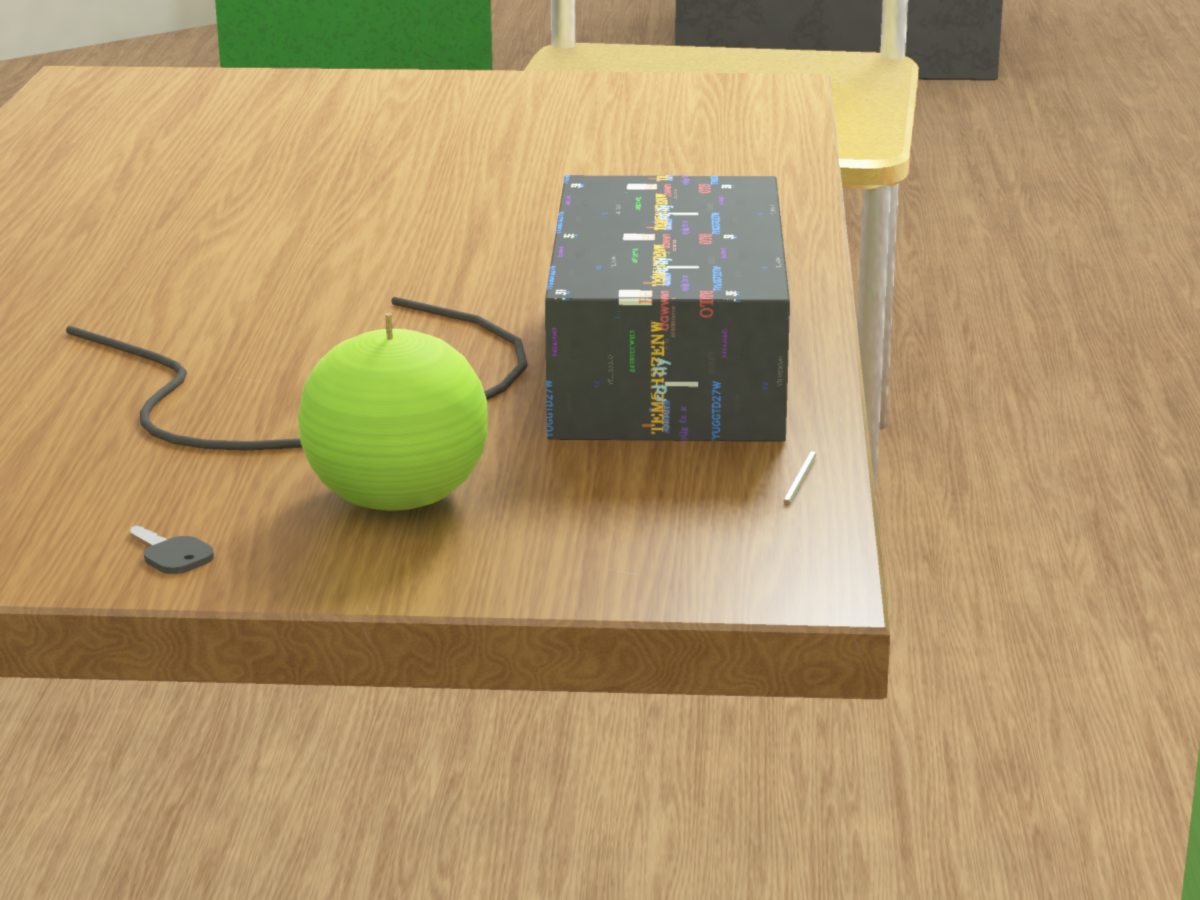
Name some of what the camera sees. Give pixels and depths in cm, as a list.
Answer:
- box (667,310): 95.5 cm

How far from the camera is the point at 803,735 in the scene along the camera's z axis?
219.8cm

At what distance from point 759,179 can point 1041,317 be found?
7.031 feet

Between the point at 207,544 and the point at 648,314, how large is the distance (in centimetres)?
20.4

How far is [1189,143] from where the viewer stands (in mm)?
3889

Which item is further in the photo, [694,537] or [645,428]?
[645,428]

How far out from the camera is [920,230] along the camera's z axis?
3500 millimetres

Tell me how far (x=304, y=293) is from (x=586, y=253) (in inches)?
7.70

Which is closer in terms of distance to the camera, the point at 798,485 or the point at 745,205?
the point at 798,485

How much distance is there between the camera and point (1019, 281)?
329.9cm

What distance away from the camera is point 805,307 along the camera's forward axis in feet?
3.675

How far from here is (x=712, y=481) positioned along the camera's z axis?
3.097 ft

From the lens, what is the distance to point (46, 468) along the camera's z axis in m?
0.959

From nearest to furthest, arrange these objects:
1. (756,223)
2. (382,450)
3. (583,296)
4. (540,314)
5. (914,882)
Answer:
(382,450) → (583,296) → (756,223) → (540,314) → (914,882)

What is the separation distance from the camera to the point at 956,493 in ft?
8.770

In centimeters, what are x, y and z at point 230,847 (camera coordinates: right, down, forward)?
(-32.2, 34.7, 203.6)

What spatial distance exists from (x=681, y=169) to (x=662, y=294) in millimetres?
372

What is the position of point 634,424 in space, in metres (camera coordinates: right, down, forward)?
(0.014, -0.011, 0.977)
